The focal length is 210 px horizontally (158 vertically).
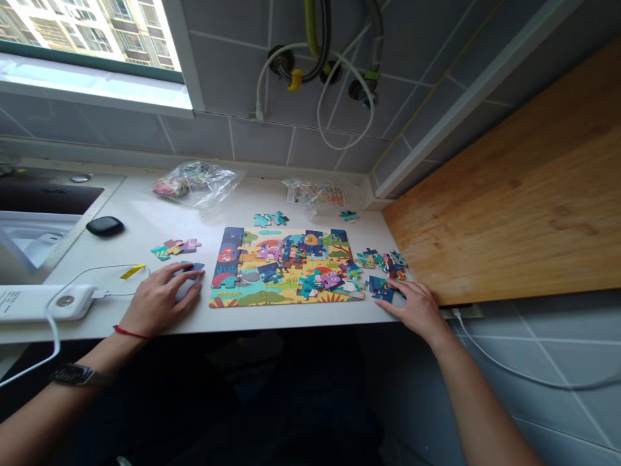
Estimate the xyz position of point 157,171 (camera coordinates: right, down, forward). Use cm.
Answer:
(-42.8, -23.1, 55.4)

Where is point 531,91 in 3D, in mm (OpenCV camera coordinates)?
(347, -295, 311)

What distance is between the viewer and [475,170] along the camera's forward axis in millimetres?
396

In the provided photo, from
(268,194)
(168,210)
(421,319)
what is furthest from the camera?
(268,194)

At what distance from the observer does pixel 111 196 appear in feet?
1.593

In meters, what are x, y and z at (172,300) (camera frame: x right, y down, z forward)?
(-0.232, 0.149, 0.348)

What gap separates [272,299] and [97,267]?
341 mm

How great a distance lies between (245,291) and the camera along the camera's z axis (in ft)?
1.381

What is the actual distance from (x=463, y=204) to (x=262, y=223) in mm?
449

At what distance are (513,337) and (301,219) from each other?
1.704ft

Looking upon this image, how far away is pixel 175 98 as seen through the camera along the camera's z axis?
42.2 cm

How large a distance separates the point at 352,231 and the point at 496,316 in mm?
366

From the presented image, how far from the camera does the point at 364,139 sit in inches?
20.82

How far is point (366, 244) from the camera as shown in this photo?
1.833ft

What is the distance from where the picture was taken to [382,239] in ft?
1.916

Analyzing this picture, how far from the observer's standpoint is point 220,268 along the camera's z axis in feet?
1.435

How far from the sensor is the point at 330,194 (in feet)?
1.723

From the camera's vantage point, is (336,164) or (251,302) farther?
(336,164)

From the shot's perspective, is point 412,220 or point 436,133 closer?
point 436,133

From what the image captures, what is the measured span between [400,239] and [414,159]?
0.267 metres

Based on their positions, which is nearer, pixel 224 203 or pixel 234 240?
pixel 234 240

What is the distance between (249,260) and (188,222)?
206mm

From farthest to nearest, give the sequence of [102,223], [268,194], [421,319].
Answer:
1. [268,194]
2. [102,223]
3. [421,319]
